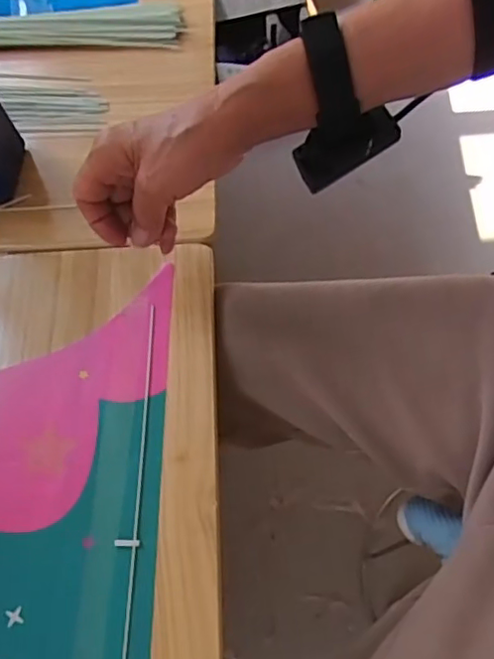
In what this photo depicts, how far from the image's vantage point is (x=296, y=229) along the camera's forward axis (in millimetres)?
1054

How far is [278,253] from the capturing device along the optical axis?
3.494 feet

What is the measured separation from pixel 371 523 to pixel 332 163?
0.631 meters

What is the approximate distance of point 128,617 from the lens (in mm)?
368

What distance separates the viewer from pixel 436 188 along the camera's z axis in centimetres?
112.3

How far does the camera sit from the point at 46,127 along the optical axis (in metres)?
0.558

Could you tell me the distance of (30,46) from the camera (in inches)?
23.85

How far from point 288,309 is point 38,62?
371 mm

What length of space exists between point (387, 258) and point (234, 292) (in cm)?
70.2

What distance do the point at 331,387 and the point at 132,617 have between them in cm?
21.7

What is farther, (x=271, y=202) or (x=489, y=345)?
(x=271, y=202)

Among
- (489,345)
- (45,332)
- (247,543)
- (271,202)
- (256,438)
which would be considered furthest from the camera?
(271,202)

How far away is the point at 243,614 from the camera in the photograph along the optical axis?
2.696 ft

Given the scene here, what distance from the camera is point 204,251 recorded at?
19.18 inches

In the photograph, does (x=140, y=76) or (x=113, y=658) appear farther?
(x=140, y=76)

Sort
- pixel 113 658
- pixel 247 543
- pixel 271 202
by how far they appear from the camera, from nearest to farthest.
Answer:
pixel 113 658
pixel 247 543
pixel 271 202

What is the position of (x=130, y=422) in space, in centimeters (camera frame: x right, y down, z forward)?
(-8.9, 7.3, 42.8)

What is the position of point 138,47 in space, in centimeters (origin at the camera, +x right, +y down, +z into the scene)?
(-10.9, -27.7, 60.1)

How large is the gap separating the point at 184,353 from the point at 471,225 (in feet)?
2.900

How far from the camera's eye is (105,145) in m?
0.373

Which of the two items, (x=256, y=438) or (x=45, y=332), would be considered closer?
(x=45, y=332)

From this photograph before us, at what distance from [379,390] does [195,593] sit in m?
0.198

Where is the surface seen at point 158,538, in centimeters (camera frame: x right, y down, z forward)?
(-6.1, 14.6, 38.2)
